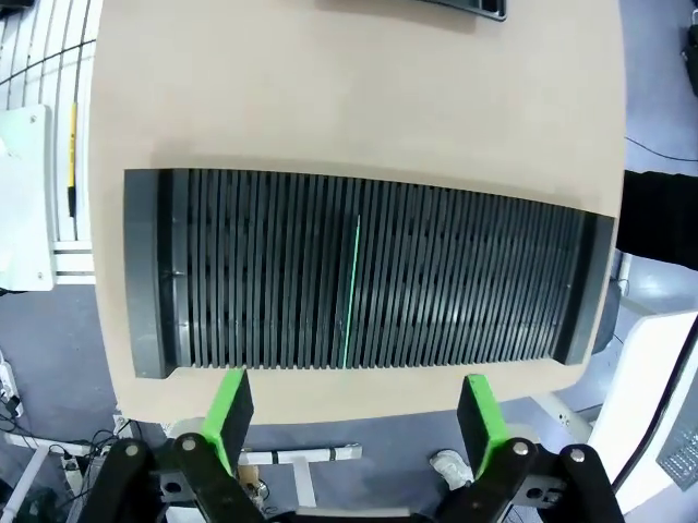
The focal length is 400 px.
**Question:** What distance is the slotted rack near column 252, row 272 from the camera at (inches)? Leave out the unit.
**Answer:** 12.7

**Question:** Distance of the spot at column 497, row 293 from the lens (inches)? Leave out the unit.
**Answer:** 14.9

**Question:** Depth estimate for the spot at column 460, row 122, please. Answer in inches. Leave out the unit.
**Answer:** 13.7

